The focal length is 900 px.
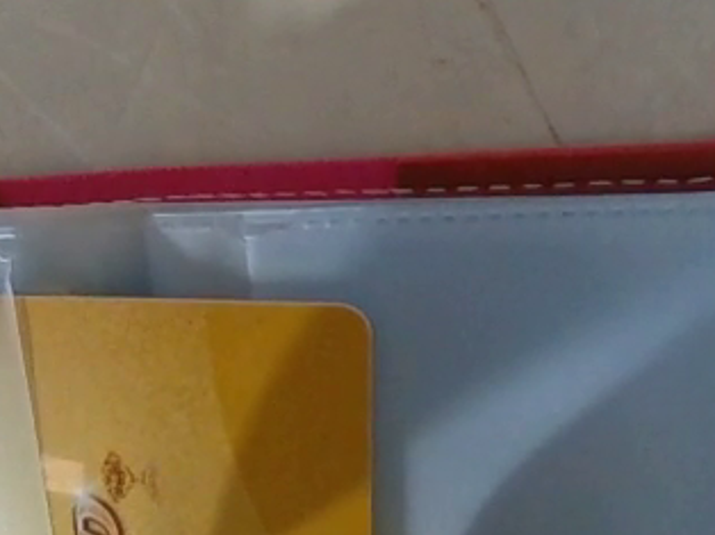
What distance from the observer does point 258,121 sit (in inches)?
3.68

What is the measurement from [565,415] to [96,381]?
4.7 centimetres

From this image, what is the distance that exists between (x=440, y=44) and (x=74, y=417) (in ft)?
0.17

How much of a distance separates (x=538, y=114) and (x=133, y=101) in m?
0.04

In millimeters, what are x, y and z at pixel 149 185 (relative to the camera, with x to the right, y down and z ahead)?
(-22, -9, 94)

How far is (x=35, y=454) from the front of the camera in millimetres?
93

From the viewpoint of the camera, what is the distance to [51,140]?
0.10m

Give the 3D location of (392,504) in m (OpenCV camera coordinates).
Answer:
(0.003, 0.024, 0.092)

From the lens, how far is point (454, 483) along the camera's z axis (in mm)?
91

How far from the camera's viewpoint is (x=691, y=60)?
0.09 m

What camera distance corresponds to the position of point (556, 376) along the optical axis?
8.8 centimetres

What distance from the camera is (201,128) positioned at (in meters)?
0.09

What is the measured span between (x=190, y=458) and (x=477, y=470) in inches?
1.14

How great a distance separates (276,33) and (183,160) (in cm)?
1.7

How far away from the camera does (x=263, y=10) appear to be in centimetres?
9.1

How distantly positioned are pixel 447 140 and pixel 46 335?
0.05 metres

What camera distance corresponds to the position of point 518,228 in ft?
0.28

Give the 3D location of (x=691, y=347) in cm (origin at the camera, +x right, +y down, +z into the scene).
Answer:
(3.1, 0.7, 8.6)
